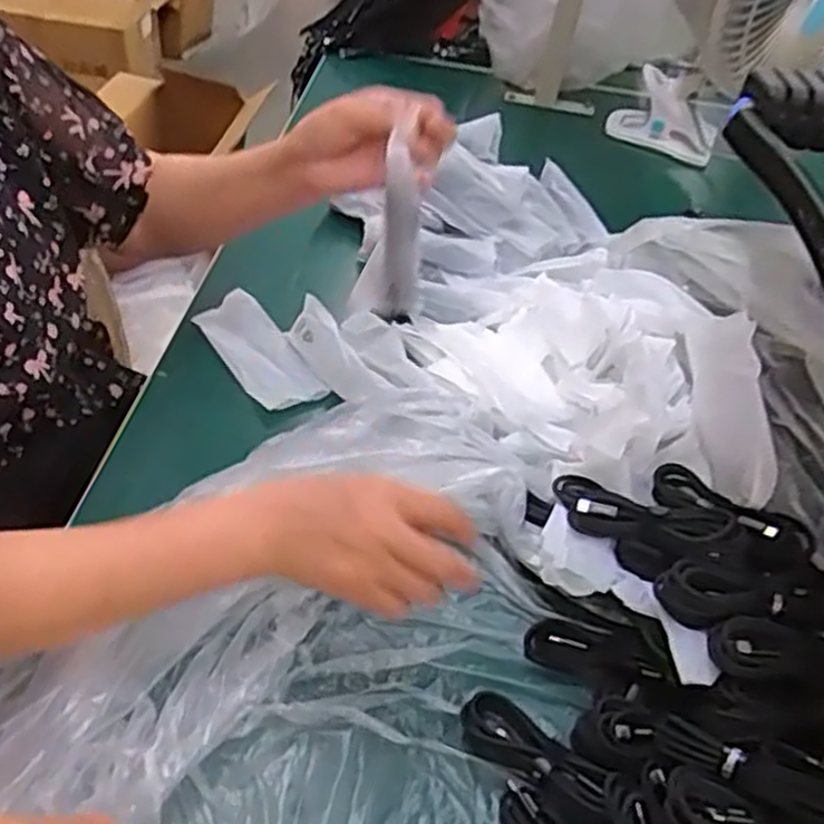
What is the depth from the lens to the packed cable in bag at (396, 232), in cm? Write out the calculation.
Edges: (406, 118), (396, 320)
Actual size parallel to the image plane ≈ 15.2 cm
Size in the image = √((406 − 396)² + (320 − 118)²) = 202 px
Focal length ≈ 850 px
Depth = focal length × actual size ÷ size in the image = 850 × 15.2 ÷ 202 = 64.0 cm
